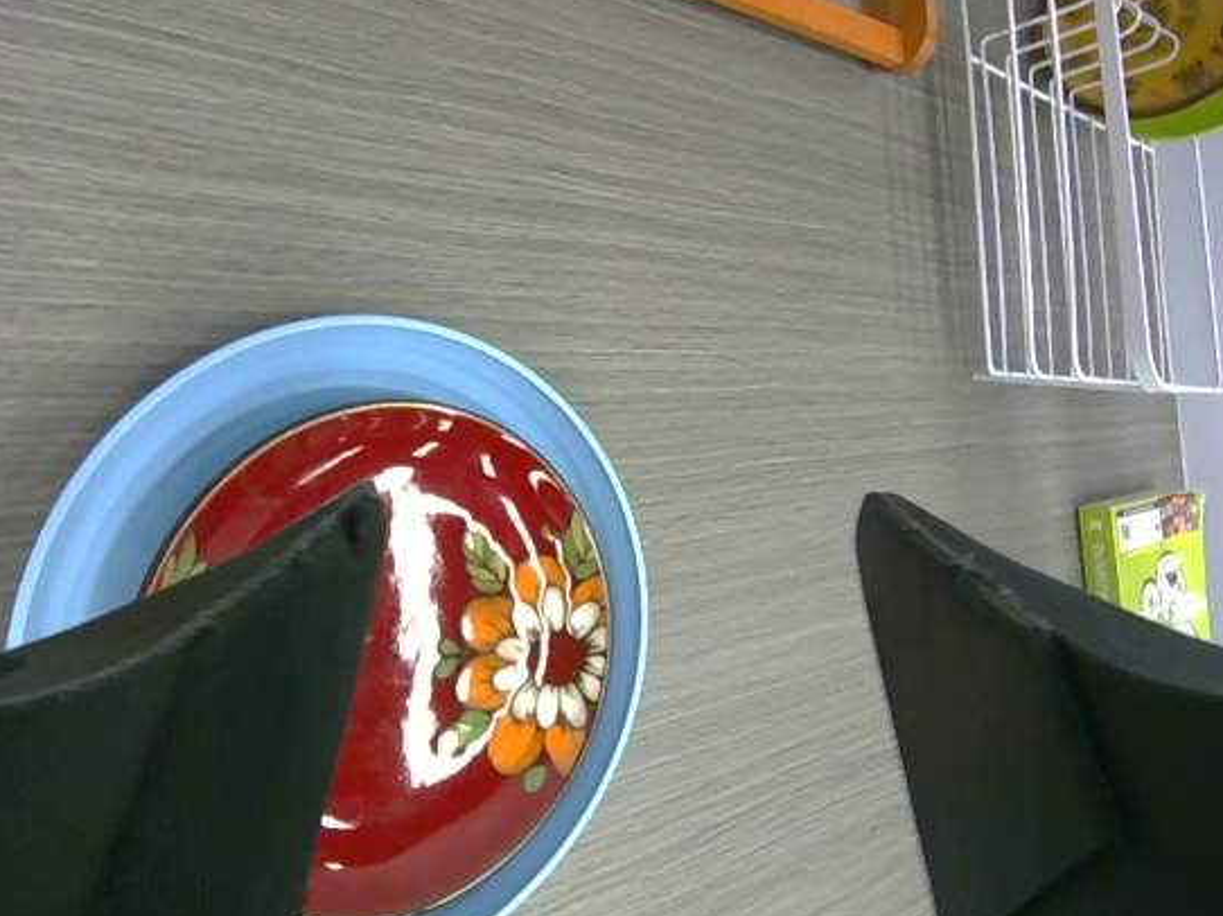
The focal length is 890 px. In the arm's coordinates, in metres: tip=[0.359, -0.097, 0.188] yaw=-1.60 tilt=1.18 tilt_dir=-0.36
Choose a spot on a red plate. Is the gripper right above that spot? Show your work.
Red plate: pixel (481, 673)
Going straight down, the gripper lands at: (299, 526)
Error right in the picture ≈ 0.058 m
Error up in the picture ≈ -0.048 m
Picture right, in the arm's axes = (cos(yaw), sin(yaw)) = (cos(-1.60), sin(-1.60)) = (-0.029, -1.000)
Picture up, in the arm's axes = (-sin(yaw), cos(yaw)) = (1.000, -0.029)
Move = error right × picture right + error up × picture up = 0.058 × (-0.029, -1.000) + (-0.048) × (1.000, -0.029) = (-0.050, -0.057) m
New position = tip + move = (0.359, -0.097) + (-0.050, -0.057) = (0.309, -0.154) m
Length of the move = √((-0.050)² + (-0.057)²) = 0.076 m
Lined up (within 0.02 m)? 0.076 ≥ 0.02, so no
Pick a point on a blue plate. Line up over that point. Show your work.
Blue plate: pixel (280, 375)
Going straight down, the gripper lands at: (299, 526)
Error right in the picture ≈ -0.015 m
Error up in the picture ≈ 0.044 m
Picture right, in the arm's axes = (cos(yaw), sin(yaw)) = (cos(-1.60), sin(-1.60)) = (-0.029, -1.000)
Picture up, in the arm's axes = (-sin(yaw), cos(yaw)) = (1.000, -0.029)
Move = error right × picture right + error up × picture up = -0.015 × (-0.029, -1.000) + 0.044 × (1.000, -0.029) = (0.044, 0.014) m
New position = tip + move = (0.359, -0.097) + (0.044, 0.014) = (0.403, -0.083) m
Length of the move = √(0.044² + 0.014²) = 0.046 m
Lined up before the move (within 0.02 m)? 0.046 ≥ 0.02, so no
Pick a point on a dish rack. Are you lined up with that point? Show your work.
Dish rack: pixel (1133, 285)
Going straight down, the gripper lands at: (299, 526)
Error right in the picture ≈ 0.354 m
Error up in the picture ≈ 0.119 m
Picture right, in the arm's axes = (cos(yaw), sin(yaw)) = (cos(-1.60), sin(-1.60)) = (-0.029, -1.000)
Picture up, in the arm's axes = (-sin(yaw), cos(yaw)) = (1.000, -0.029)
Move = error right × picture right + error up × picture up = 0.354 × (-0.029, -1.000) + 0.119 × (1.000, -0.029) = (0.109, -0.357) m
New position = tip + move = (0.359, -0.097) + (0.109, -0.357) = (0.468, -0.454) m
Length of the move = √(0.109² + (-0.357)²) = 0.373 m
Lined up (within 0.02 m)? 0.373 ≥ 0.02, so no
